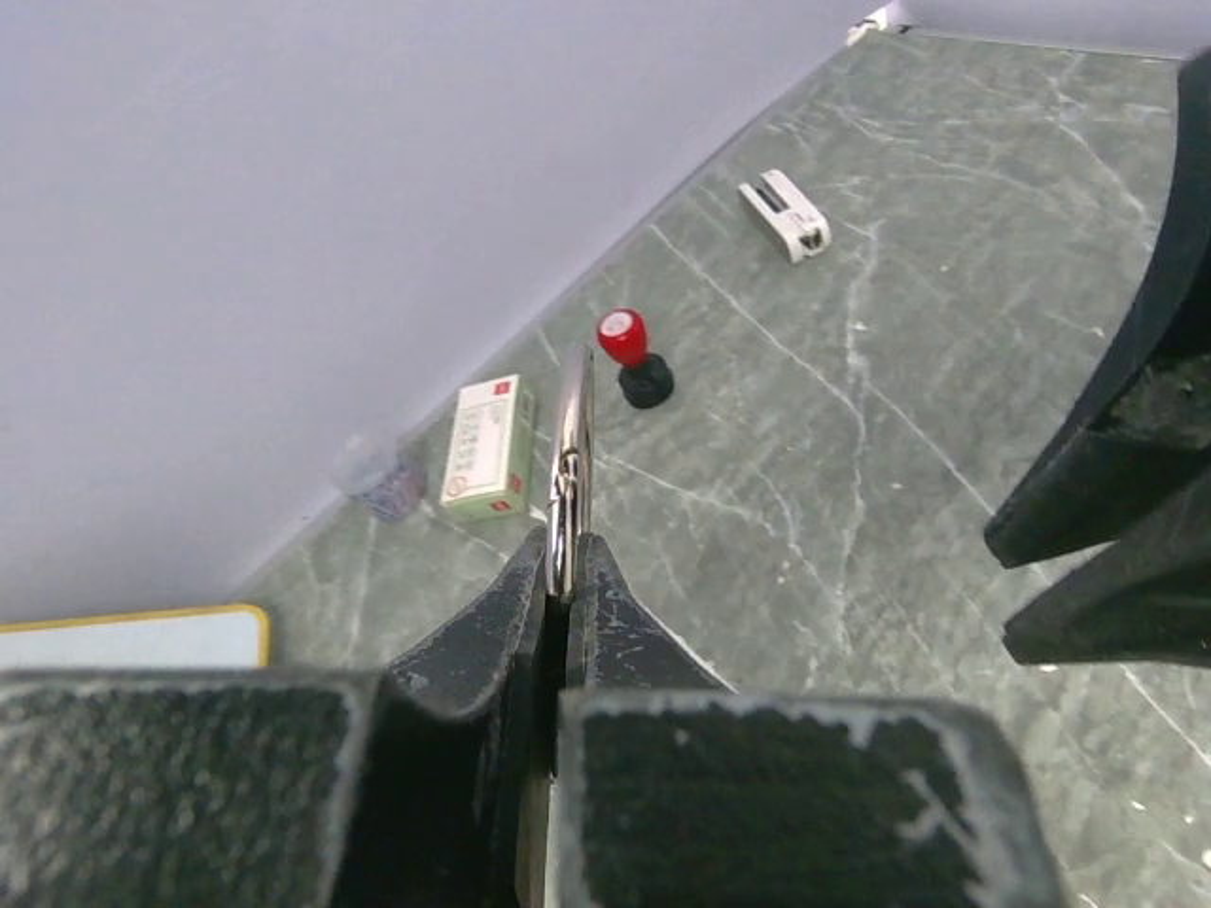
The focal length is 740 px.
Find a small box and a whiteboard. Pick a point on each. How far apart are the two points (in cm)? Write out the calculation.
Small box: at (485, 483), depth ≈ 54.3 cm
Whiteboard: at (216, 634), depth ≈ 54.7 cm
Offset in the image plane ≈ 23.1 cm
Depth offset = 54.7 − 54.3 = 0.4 cm
Total distance = √(offset in the image plane² + depth offset²) = √(23.1² + 0.4²) = 23.1 cm
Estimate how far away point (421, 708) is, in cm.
4.1
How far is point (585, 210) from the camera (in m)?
0.690
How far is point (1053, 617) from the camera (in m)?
0.163
